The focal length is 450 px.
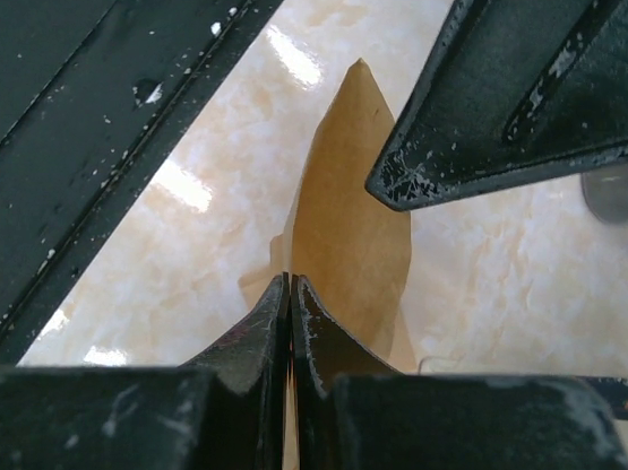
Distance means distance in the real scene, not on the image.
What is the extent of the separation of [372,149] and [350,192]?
1.5 cm

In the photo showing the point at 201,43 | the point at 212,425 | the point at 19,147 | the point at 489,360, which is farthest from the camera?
the point at 489,360

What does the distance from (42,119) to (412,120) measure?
0.26 m

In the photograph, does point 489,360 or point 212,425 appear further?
point 489,360

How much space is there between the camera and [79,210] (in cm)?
27.7

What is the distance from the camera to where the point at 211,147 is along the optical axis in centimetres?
30.3

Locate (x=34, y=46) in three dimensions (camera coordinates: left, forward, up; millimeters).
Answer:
(171, 262, 115)

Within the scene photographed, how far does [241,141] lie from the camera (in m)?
0.31

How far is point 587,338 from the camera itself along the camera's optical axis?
41.0 cm

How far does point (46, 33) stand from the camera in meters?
0.26

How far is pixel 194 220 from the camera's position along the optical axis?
0.986ft

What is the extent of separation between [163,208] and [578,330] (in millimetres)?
374

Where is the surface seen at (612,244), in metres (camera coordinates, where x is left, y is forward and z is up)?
(-0.279, 0.418, -0.009)

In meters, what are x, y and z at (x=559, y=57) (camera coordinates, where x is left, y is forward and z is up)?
(-0.048, 0.087, 0.035)

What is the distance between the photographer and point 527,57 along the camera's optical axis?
3.53 inches

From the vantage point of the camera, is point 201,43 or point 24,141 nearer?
point 24,141

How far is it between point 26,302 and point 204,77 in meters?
0.18

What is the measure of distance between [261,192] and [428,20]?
19.5cm

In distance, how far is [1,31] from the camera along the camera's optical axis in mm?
257

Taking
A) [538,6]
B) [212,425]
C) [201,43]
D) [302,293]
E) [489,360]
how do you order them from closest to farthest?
[212,425] → [538,6] → [302,293] → [201,43] → [489,360]

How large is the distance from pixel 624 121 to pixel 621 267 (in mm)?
411

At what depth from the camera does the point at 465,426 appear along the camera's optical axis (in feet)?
0.11
